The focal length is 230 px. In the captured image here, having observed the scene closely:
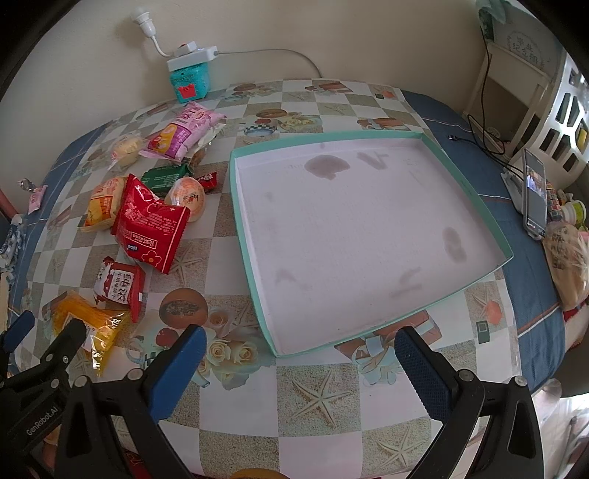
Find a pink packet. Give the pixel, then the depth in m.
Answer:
(184, 133), 0.211 m

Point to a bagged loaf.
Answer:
(567, 258)

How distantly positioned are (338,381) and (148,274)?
0.210 meters

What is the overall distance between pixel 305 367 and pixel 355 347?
0.044 metres

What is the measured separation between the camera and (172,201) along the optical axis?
194 millimetres

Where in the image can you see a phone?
[534,195]

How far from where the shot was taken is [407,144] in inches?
11.45

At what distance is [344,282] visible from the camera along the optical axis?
0.198 meters

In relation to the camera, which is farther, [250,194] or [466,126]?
[466,126]

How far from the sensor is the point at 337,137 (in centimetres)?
26.4

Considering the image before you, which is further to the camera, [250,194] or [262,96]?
[262,96]

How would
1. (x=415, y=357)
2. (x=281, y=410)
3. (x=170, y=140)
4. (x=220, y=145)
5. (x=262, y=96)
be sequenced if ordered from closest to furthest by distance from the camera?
1. (x=415, y=357)
2. (x=281, y=410)
3. (x=170, y=140)
4. (x=220, y=145)
5. (x=262, y=96)

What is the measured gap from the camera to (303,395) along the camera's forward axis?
15.6 centimetres

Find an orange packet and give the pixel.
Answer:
(92, 324)

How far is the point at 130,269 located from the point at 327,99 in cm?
43.8

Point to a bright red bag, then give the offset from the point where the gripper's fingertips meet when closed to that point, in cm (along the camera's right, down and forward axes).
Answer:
(151, 225), offset (-12.9, -6.7, 3.7)

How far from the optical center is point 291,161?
267 mm

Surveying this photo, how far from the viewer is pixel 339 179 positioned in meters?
0.254

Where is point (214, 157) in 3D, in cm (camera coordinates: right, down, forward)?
(-11.8, -14.4, 28.0)

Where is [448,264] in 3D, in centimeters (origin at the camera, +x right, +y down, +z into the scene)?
(16.3, 0.5, 20.6)

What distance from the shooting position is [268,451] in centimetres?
13.2

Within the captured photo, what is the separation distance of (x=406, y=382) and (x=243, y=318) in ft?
0.499

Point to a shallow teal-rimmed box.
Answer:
[254, 280]
